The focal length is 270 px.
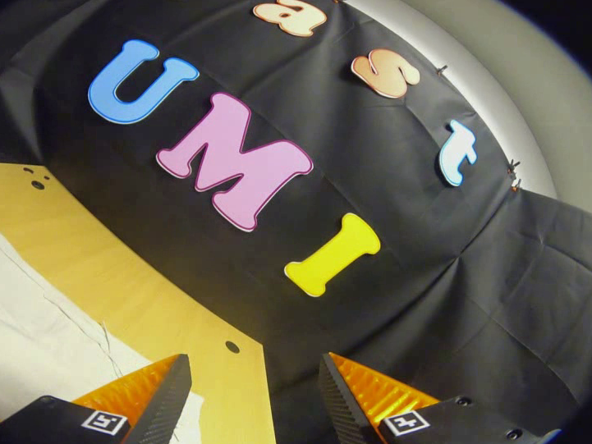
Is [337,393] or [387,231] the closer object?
[337,393]

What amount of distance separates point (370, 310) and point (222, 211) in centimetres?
65.1

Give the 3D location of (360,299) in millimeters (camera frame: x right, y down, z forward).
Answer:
(235, 303, 868)

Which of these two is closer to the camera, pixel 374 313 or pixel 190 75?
pixel 190 75

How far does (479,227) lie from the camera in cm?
92.0

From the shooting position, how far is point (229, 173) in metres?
0.70

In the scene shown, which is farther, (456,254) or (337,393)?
(456,254)

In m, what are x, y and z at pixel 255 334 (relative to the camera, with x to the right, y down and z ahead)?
(-0.134, 0.454, 0.850)

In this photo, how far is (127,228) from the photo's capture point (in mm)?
707

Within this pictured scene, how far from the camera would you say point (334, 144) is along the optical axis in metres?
0.72

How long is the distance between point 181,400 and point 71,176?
92.7cm

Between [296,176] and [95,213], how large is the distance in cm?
66.4

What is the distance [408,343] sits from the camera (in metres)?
0.85

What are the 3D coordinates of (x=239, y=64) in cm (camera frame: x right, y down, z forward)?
(-14.1, -53.1, 63.1)

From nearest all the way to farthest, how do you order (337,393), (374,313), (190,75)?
(337,393), (190,75), (374,313)

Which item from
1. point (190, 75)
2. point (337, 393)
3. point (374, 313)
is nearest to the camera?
point (337, 393)

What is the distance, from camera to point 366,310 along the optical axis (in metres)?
0.89

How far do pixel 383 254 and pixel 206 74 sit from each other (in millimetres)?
839

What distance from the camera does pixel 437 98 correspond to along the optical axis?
78.0 centimetres

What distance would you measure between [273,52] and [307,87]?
0.554ft

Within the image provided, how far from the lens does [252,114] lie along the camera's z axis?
0.67 meters

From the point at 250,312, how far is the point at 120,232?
1.742ft

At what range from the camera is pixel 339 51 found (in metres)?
0.67
